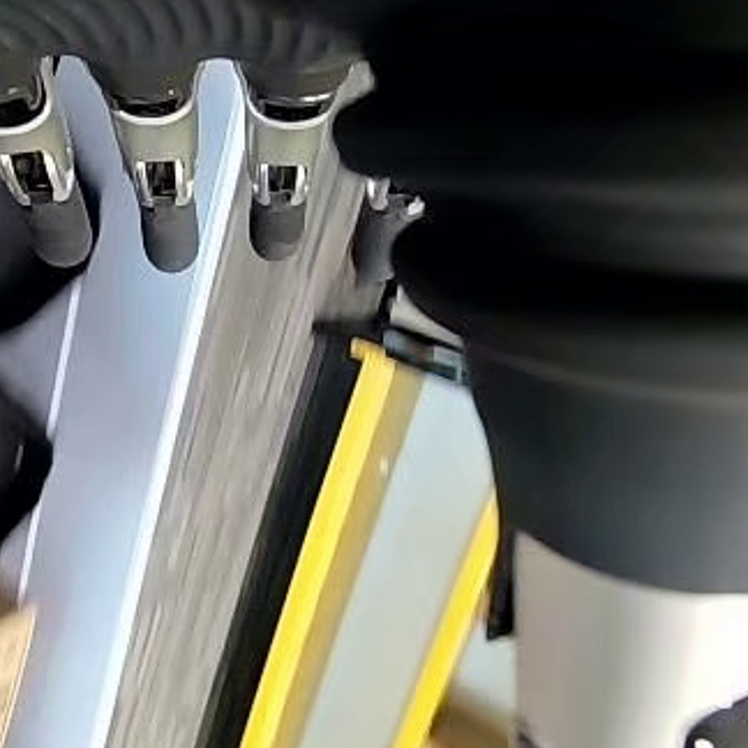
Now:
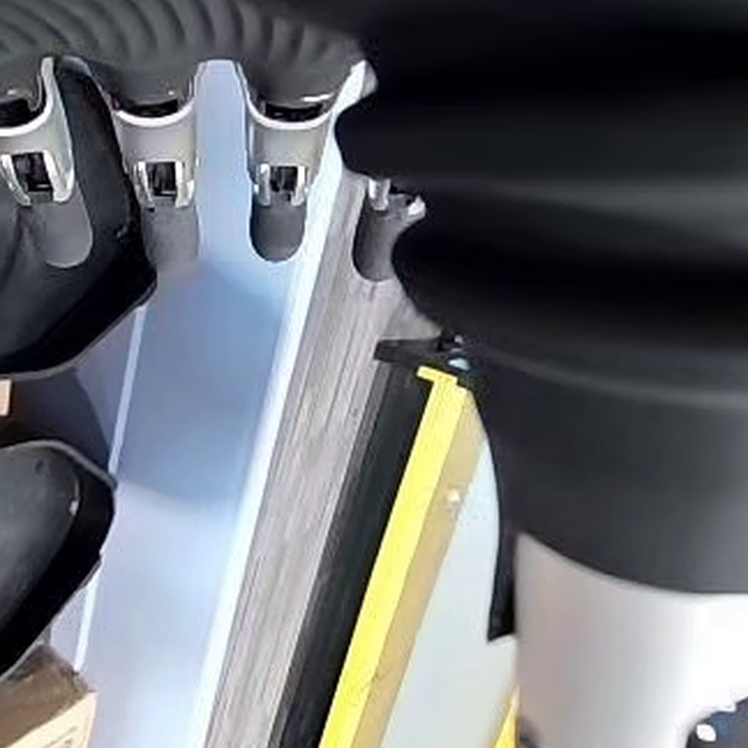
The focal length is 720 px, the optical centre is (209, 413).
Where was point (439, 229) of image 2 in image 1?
on the gripper
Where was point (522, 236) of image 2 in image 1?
on the gripper
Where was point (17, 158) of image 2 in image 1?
on the gripper
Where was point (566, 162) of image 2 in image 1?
on the gripper
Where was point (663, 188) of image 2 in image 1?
on the gripper
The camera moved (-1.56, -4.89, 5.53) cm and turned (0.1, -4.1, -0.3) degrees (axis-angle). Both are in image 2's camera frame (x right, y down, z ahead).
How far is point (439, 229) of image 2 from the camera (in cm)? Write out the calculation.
In image 1: it moves with the camera, so can't triangulate
Depth ≈ 6.6 cm
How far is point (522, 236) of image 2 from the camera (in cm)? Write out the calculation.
In image 1: it moves with the camera, so can't triangulate
Depth ≈ 5.7 cm
